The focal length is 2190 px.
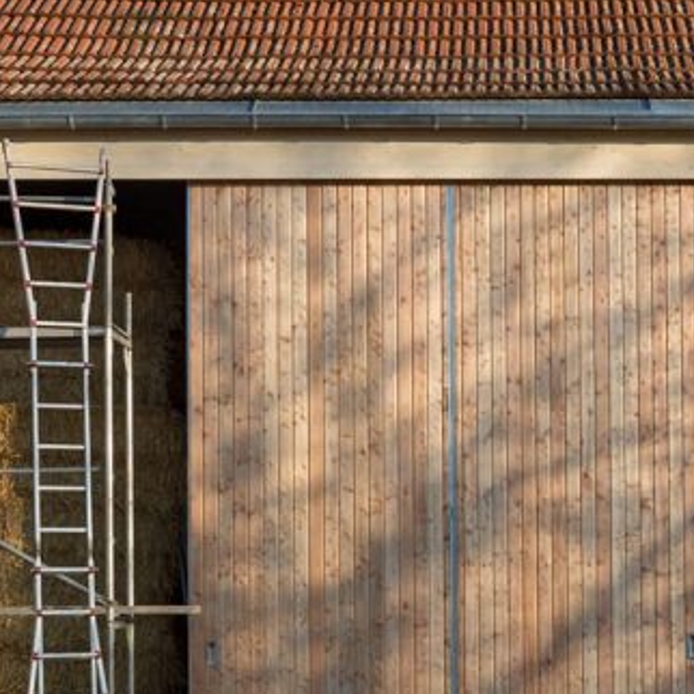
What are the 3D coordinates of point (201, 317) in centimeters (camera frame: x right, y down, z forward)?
(-90, -18, 1372)

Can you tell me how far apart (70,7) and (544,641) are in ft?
17.0

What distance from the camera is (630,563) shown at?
13442 mm

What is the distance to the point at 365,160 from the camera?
44.7 ft

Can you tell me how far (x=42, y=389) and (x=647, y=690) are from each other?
420 centimetres

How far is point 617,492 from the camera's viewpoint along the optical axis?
531 inches

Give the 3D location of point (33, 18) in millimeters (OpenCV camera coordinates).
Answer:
(-2031, -2140, 14491)

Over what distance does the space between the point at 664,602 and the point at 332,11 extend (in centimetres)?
446

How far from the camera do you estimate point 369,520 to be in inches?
533

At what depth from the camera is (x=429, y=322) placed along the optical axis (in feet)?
44.7

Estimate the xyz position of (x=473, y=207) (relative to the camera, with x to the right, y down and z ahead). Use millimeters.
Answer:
(786, -868, 13665)

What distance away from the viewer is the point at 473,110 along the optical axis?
13.4 metres

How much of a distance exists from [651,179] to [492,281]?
1.18m

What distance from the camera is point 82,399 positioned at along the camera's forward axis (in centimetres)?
1376

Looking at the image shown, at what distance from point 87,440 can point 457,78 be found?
3.19 meters

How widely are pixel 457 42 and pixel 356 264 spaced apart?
165 cm

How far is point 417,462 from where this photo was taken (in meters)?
13.6

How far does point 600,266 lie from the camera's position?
13.6 m
